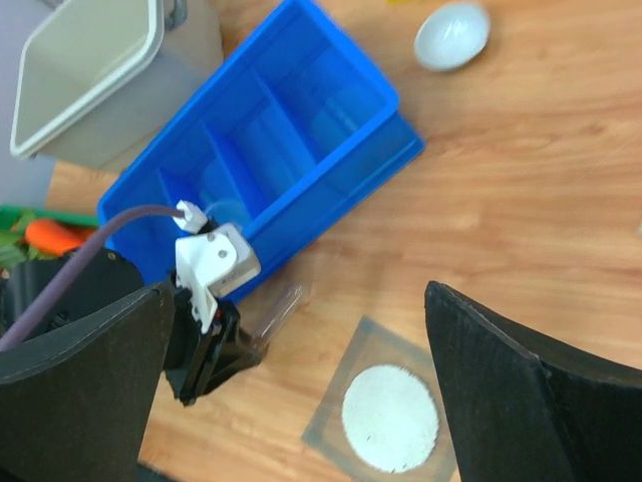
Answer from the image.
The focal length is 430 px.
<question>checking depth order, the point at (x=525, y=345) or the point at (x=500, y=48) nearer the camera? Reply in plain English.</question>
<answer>Comparing how far the point at (x=525, y=345) and the point at (x=500, y=48) are from the camera, the nearer is the point at (x=525, y=345).</answer>
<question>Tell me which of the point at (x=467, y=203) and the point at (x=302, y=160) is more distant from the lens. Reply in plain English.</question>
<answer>When the point at (x=467, y=203) and the point at (x=302, y=160) are compared by camera distance, the farther is the point at (x=302, y=160).</answer>
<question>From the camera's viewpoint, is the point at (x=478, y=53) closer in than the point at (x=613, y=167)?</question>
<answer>Nope</answer>
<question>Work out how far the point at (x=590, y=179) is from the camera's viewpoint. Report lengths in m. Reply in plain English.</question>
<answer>The distance from the camera to the point at (x=590, y=179) comes out to 0.333 metres.</answer>
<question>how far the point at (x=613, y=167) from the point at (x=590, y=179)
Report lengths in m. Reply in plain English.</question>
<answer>The vector from the point at (x=613, y=167) to the point at (x=590, y=179) has a length of 0.017 metres.</answer>
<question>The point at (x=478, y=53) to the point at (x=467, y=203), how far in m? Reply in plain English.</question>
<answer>Going straight from the point at (x=478, y=53) to the point at (x=467, y=203) covers 0.145 metres.</answer>
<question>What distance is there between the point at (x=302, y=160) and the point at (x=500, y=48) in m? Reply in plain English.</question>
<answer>The point at (x=500, y=48) lies at a distance from the point at (x=302, y=160) of about 0.215 metres.</answer>
